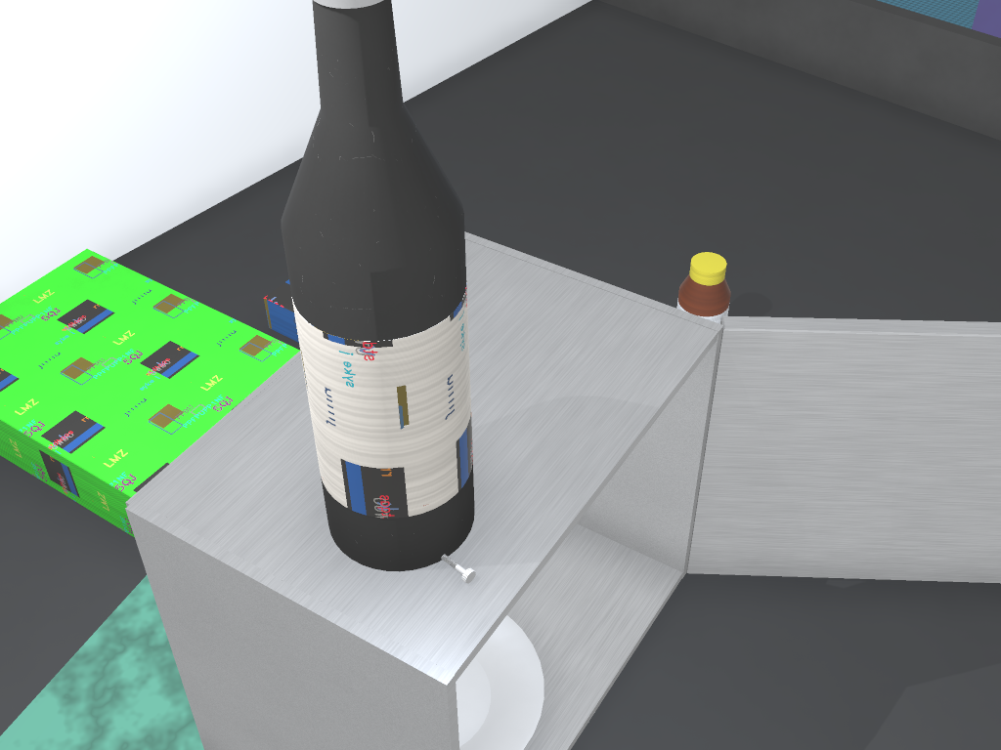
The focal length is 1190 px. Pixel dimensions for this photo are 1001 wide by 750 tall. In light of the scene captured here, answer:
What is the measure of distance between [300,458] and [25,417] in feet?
1.29

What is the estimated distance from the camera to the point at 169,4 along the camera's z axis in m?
1.11

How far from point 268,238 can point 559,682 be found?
60.1 cm

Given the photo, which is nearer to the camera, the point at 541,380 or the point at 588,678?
the point at 541,380

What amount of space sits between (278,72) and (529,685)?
73.8 cm

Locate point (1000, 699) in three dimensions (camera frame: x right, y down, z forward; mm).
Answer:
(339, 220, 809)

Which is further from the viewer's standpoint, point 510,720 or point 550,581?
point 550,581

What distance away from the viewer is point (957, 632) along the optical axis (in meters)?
0.85

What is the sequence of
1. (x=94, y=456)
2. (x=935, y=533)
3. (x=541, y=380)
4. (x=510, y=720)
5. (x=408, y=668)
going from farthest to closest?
(x=94, y=456) → (x=935, y=533) → (x=510, y=720) → (x=541, y=380) → (x=408, y=668)

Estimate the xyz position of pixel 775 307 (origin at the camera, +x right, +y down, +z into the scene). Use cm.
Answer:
(26.0, -6.4, 112.7)

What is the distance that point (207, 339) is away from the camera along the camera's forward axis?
39.86 inches

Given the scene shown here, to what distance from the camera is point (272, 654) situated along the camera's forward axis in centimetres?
63.1

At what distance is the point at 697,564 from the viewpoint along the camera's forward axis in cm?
88.0

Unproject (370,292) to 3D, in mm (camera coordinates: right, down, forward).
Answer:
(-52, -33, 475)

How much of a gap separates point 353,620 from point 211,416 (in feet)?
1.35

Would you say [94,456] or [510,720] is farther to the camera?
[94,456]

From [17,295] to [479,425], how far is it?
22.85 inches

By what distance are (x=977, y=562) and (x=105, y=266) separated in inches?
30.67

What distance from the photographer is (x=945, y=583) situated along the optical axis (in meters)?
0.88

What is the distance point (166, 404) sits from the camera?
0.95 metres

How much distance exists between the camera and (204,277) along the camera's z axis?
3.837 ft

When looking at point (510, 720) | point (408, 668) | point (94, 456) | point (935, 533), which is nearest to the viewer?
point (408, 668)

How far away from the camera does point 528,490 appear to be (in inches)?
24.89
